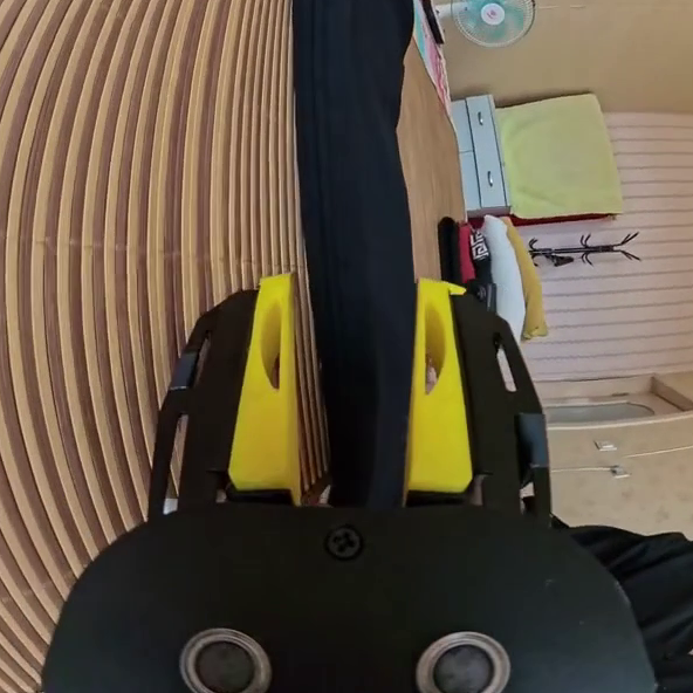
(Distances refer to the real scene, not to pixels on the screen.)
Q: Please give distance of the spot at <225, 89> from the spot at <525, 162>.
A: 248 centimetres
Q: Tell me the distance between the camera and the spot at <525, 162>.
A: 188 centimetres
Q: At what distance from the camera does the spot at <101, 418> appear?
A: 9 centimetres
